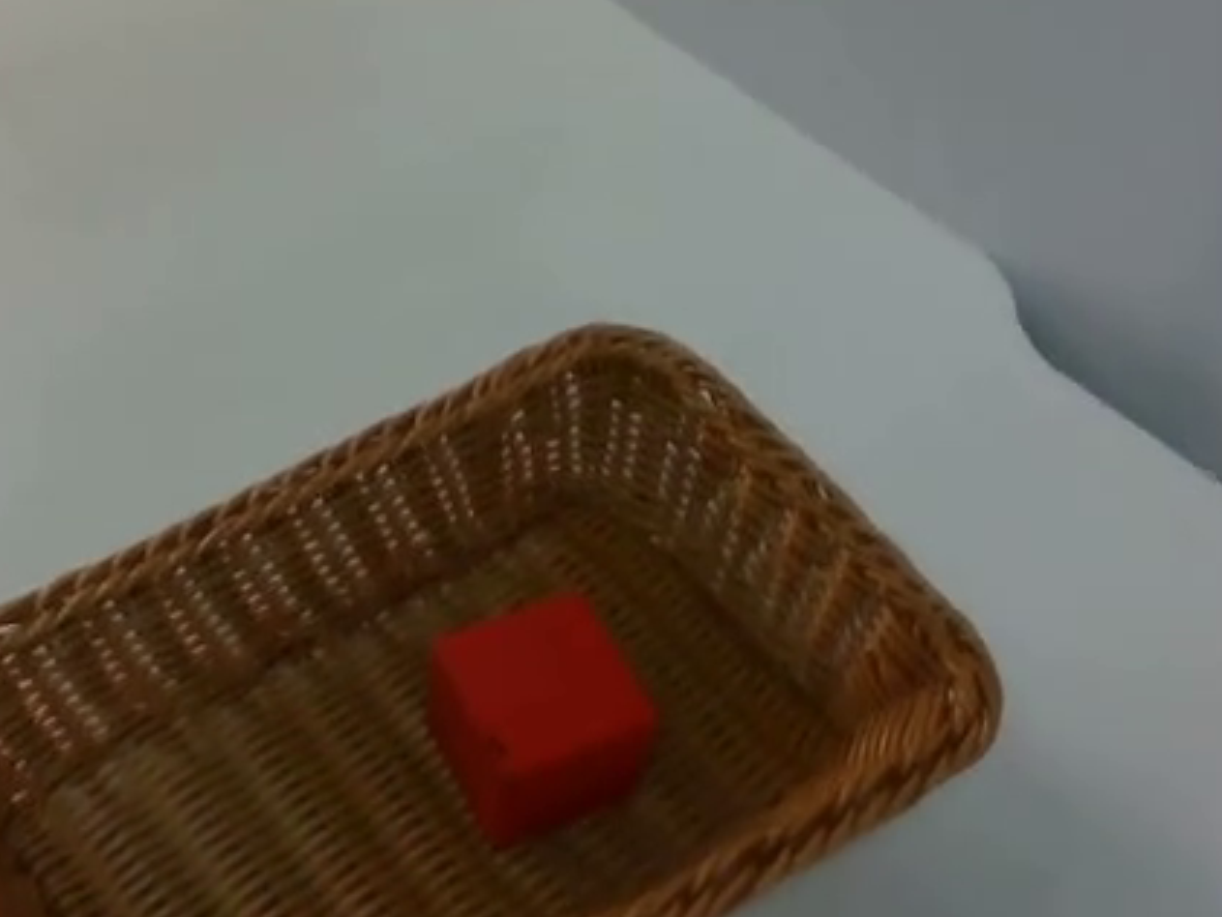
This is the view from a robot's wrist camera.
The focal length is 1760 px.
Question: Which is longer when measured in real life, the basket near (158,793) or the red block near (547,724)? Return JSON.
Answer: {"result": "basket"}

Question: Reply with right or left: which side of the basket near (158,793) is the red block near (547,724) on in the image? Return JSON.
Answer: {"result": "right"}

